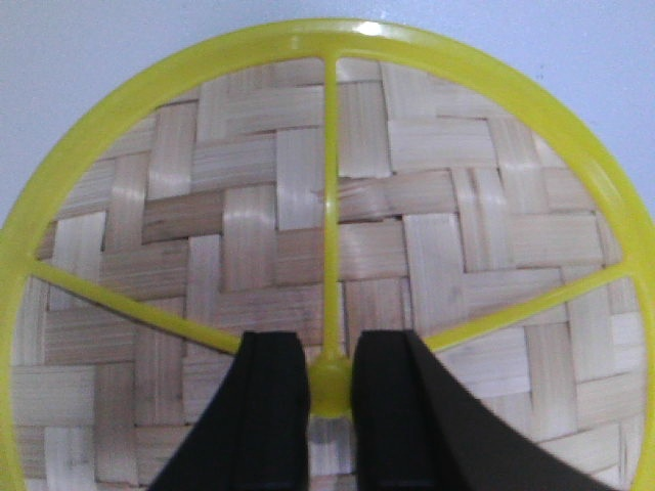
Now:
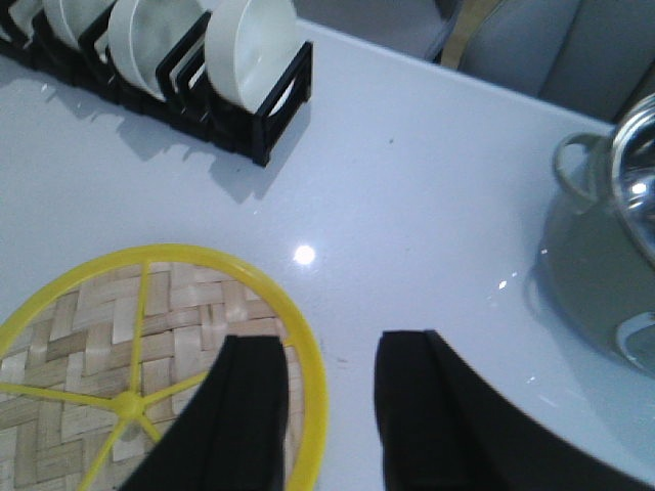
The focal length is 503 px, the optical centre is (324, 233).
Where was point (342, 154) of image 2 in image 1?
out of view
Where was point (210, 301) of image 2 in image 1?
[471, 160]
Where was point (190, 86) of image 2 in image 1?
out of view
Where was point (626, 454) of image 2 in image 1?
out of view
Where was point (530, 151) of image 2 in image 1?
out of view
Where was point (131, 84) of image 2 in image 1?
out of view
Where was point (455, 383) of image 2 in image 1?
on the gripper
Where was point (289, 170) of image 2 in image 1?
out of view
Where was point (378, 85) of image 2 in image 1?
out of view
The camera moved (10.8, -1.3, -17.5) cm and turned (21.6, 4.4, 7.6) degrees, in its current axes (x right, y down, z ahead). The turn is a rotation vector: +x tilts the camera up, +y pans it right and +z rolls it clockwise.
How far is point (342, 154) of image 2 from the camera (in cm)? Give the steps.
Match in image 1: out of view, so can't triangulate
Depth by eye ~ 58.0 cm
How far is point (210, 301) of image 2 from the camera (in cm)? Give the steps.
Match in image 1: (471, 160)
Lens distortion: small
Without the rotation = (471, 160) rotated by (-21.6, -4.4, -7.6) degrees = (433, 335)
Parallax in x = 433 - 210 = 223 px
Pixels from centre = 433 - 324 = 109 px
Depth = (focal length * move right - pixels from centre * move ahead) / parallax = (503 * 10.8 - 109 * (-17.5)) / 223 = (5432.4 - (-1907.5)) / 223 = 7339.9 / 223 = 32.9 cm
